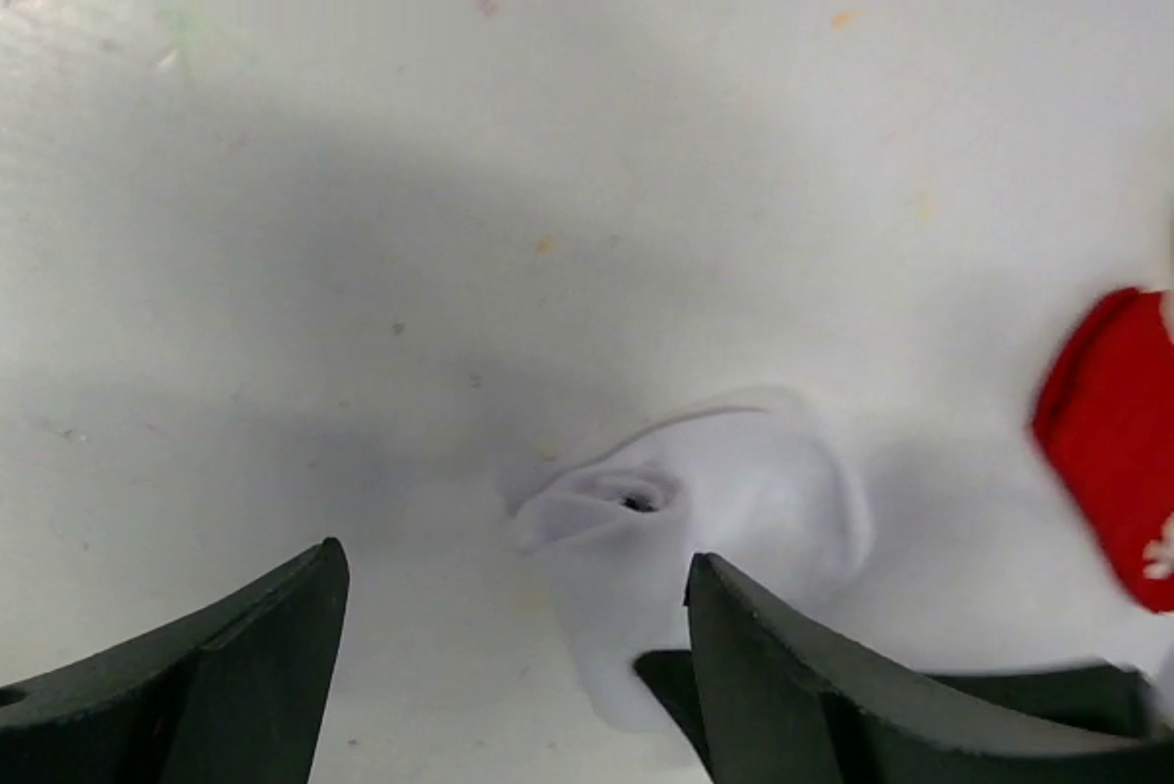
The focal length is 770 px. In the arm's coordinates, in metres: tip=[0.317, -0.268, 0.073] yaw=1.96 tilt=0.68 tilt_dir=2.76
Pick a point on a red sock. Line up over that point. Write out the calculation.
Red sock: pixel (1102, 425)
Where the gripper would land: (404, 452)
Gap right in the picture ≈ 0.319 m
Gap up in the picture ≈ -0.040 m (measured parallel to the ground, though from here the point appears above the landing spot)
Picture right, in the arm's axes = (cos(yaw), sin(yaw)) = (cos(1.96), sin(1.96)) = (-0.379, 0.925)
Picture up, in the arm's axes = (-sin(yaw), cos(yaw)) = (-0.925, -0.379)
Move = gap right × picture right + gap up × picture up = 0.319 × (-0.379, 0.925) + (-0.040) × (-0.925, -0.379) = (-0.084, 0.310) m
Target = tip + move = (0.317, -0.268) + (-0.084, 0.310) = (0.233, 0.042) m
Length of the move = √((-0.084)² + 0.310²) = 0.321 m
Lined up before the move (within 0.02 m)? 0.321 ≥ 0.02, so no
